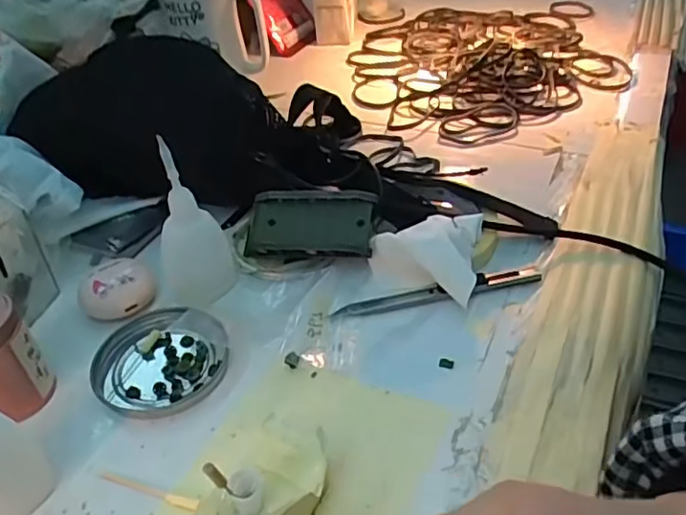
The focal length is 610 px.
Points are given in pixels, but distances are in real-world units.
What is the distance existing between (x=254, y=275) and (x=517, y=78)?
1.134ft

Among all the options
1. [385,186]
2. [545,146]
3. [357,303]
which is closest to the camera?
[357,303]

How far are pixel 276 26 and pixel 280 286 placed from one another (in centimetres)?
47.2

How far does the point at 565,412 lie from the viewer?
0.322 metres

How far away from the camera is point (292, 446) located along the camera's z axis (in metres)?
0.283

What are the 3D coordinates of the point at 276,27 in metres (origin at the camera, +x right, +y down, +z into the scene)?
(-0.083, -0.285, 0.765)

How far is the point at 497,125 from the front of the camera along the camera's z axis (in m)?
0.571

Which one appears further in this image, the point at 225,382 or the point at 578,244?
the point at 578,244

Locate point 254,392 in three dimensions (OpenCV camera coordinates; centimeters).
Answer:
(-5.0, 7.7, 34.8)

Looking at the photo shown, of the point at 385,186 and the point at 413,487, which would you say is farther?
the point at 385,186

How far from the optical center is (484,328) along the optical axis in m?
0.375

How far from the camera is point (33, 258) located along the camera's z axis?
413 millimetres

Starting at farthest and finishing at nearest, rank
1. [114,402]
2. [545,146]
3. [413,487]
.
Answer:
[545,146] → [114,402] → [413,487]

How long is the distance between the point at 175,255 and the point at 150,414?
0.329 feet

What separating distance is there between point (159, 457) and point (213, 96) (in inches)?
10.63

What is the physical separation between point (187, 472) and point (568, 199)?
1.097 feet

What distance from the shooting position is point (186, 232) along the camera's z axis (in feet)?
1.266

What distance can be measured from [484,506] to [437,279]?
8.07 inches

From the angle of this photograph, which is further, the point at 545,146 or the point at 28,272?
the point at 545,146

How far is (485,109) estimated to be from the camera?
58.7 centimetres

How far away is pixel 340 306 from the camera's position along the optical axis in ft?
1.296

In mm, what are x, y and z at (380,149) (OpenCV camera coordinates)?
(34, -97, 551)

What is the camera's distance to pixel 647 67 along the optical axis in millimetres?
636
